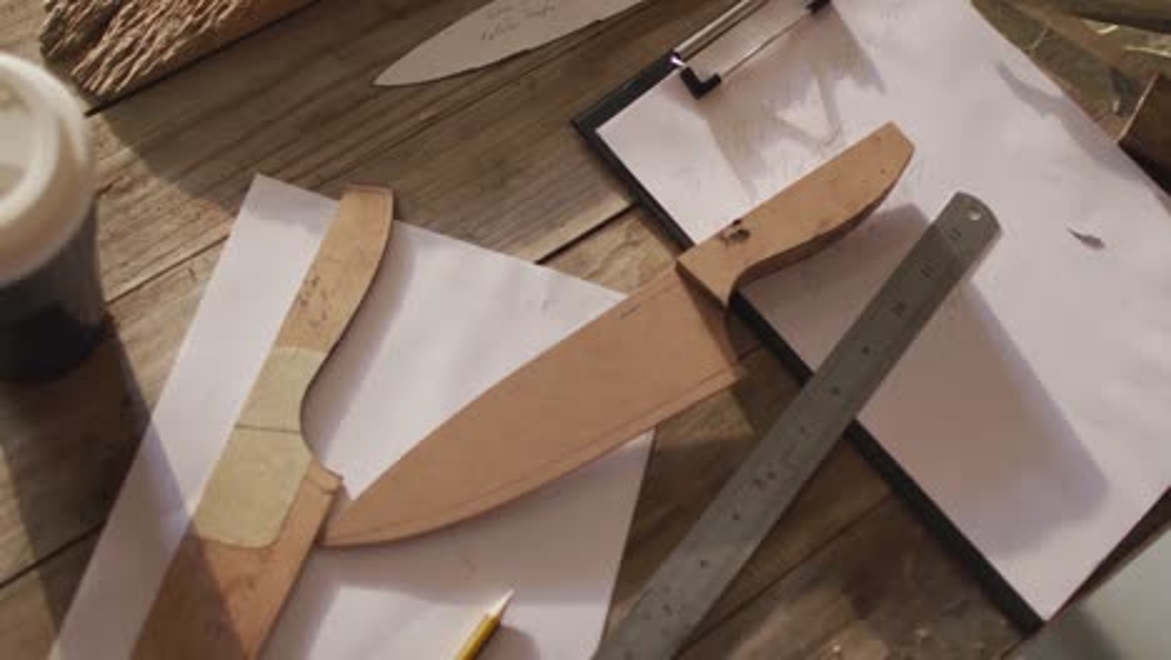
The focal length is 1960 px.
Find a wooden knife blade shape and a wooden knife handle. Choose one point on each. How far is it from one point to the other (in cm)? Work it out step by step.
Wooden knife blade shape: at (619, 361), depth ≈ 90.6 cm
Wooden knife handle: at (801, 216), depth ≈ 93.0 cm
Offset across the image ≈ 11.1 cm
Depth offset = 93.0 − 90.6 = 2.4 cm
Total distance = √(offset across the image² + depth offset²) = √(11.1² + 2.4²) = 11.4 cm
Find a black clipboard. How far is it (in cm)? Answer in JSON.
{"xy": [794, 363], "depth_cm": 93.4}
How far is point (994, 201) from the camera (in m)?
0.96
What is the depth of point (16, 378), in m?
0.91
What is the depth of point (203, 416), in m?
0.91
